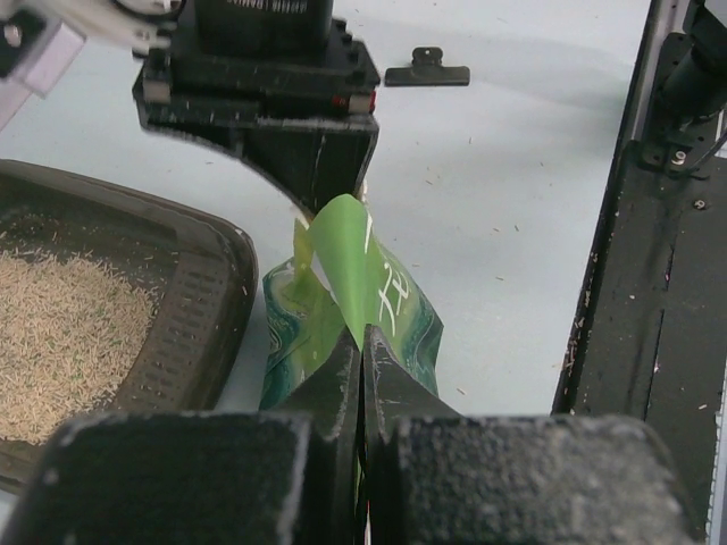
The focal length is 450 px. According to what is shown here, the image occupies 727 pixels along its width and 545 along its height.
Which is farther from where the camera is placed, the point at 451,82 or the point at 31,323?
the point at 451,82

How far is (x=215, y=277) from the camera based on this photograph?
37.5 cm

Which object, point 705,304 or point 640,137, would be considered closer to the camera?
point 705,304

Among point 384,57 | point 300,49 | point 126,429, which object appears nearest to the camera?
point 126,429

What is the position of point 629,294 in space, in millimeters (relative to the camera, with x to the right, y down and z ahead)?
(252, 14, 428)

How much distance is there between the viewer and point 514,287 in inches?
17.32

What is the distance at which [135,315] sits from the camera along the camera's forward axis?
44.0cm

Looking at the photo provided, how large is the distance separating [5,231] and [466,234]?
1.653ft

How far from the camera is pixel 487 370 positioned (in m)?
0.414

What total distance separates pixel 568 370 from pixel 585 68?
14.48 inches

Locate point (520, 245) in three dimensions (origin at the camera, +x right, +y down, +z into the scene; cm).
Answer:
(15.5, -3.5, 45.5)

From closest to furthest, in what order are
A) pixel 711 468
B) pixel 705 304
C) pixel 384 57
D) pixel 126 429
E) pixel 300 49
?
pixel 126 429 < pixel 300 49 < pixel 711 468 < pixel 705 304 < pixel 384 57

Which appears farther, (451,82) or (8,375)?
(451,82)

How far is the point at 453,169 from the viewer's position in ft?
1.607

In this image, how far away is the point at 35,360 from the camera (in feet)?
1.406

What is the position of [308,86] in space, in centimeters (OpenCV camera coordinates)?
(-2.4, -7.8, 17.8)

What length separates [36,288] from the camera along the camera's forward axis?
454mm

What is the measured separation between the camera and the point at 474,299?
17.23 inches

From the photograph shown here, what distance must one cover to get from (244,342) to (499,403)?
0.801ft

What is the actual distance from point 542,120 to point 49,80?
0.474 m

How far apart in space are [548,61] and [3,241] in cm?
66.0

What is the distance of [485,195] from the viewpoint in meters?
0.477

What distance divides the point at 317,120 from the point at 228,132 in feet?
0.127
